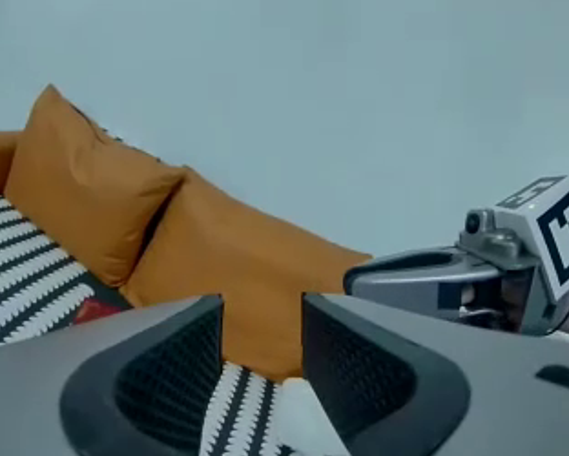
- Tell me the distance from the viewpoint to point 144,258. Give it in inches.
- approx. 24.8 inches
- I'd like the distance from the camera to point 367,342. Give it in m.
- approx. 0.082 metres
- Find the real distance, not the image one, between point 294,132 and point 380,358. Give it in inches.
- approx. 26.8 inches
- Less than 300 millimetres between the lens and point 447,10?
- nope
